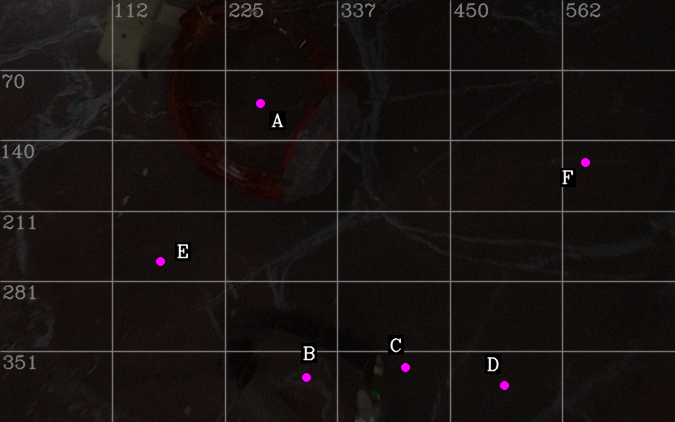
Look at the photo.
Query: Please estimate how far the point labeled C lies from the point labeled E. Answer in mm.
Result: Roughly 110 mm.
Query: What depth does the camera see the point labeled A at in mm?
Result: Roughly 197 mm.
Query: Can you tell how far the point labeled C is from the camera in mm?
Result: Roughly 221 mm.
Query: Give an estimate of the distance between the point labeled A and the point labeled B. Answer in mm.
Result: Roughly 111 mm.
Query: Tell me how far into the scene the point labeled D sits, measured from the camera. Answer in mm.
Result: Roughly 223 mm.
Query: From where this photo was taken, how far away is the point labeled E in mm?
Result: Roughly 207 mm.
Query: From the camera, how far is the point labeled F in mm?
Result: Roughly 208 mm.
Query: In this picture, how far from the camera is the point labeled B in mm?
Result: Roughly 220 mm.
